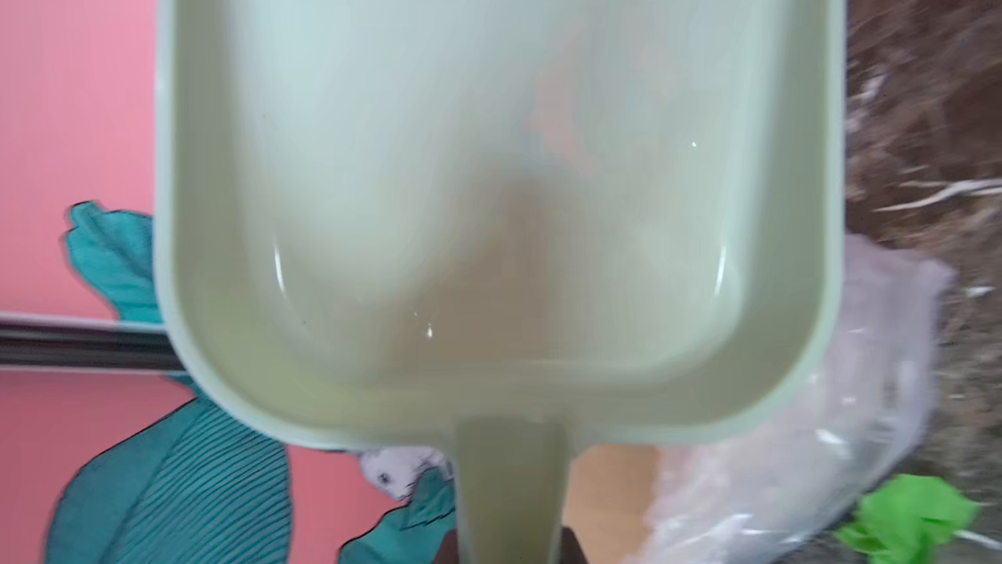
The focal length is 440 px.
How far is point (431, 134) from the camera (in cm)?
9.8
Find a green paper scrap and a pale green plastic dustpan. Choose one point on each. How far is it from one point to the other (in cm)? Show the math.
Green paper scrap: at (911, 516), depth: about 31.2 cm
Pale green plastic dustpan: at (368, 51), depth: about 9.4 cm
Offset across the image: about 37.0 cm
Depth offset = 31.2 - 9.4 = 21.8 cm
Straight-line distance = sqrt(offset across the image^2 + depth offset^2) = sqrt(37.0^2 + 21.8^2) = 42.9 cm
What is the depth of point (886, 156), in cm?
35.8
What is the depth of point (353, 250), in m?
0.098
